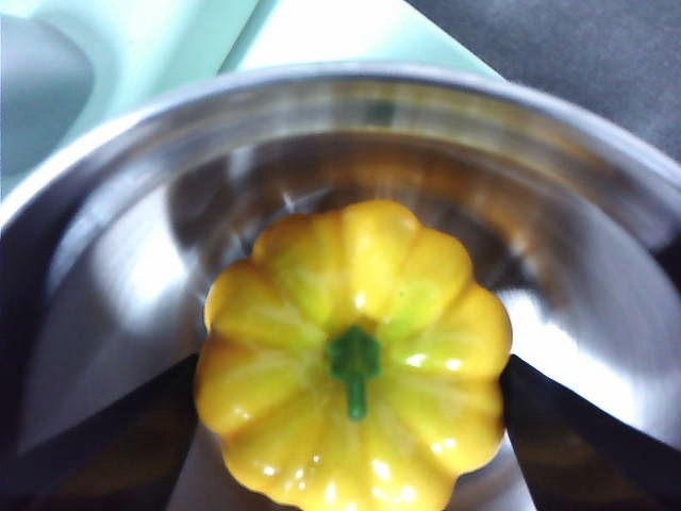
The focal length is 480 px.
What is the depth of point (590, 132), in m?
0.109
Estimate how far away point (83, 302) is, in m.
0.147
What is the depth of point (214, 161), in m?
0.131
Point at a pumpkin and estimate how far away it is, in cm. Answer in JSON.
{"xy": [356, 351], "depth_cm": 10.4}
